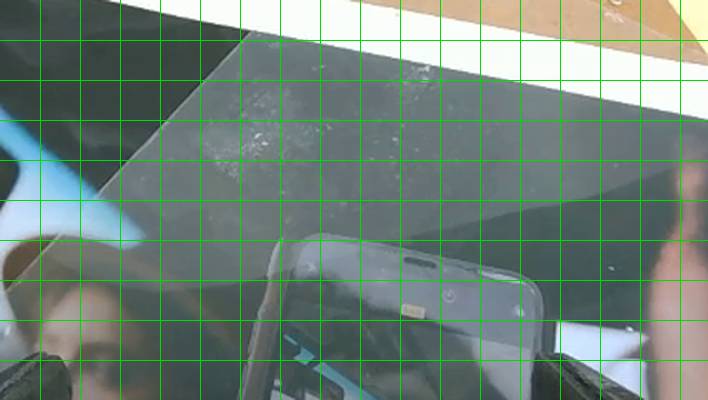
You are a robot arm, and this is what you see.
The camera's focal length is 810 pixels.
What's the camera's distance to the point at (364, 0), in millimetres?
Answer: about 247 millimeters
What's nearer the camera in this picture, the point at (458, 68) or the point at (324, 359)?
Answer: the point at (324, 359)
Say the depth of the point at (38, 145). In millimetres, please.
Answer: about 220 millimeters
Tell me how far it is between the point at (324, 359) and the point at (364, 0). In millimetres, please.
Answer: about 112 millimeters
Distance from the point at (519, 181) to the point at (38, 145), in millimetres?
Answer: about 130 millimeters
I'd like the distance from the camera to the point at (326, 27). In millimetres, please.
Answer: about 241 millimeters
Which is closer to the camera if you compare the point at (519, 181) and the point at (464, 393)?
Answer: the point at (464, 393)
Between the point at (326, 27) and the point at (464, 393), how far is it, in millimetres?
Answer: about 115 millimeters
